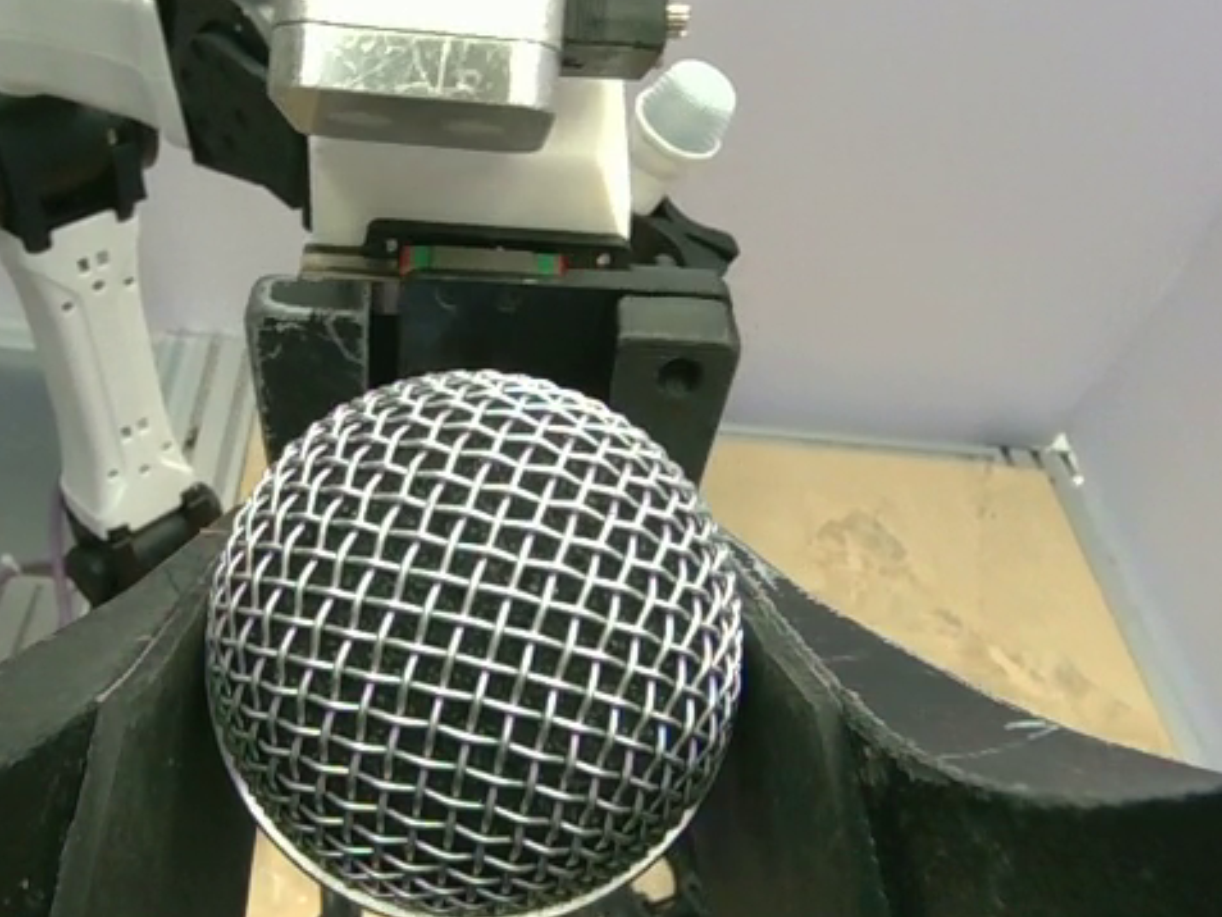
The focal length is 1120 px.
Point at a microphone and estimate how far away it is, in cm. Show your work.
Position in the image: (477, 646)
Edge pixels: (208, 650), (739, 650)
Size in pixels = 739 - 208 = 531 px
Real size ≈ 4.9 cm
Depth = focal length · real size / size in pixels = 1120 · 4.9 / 531 = 10.3 cm
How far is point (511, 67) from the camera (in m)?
0.169
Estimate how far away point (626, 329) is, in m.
0.207
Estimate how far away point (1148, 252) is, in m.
0.913
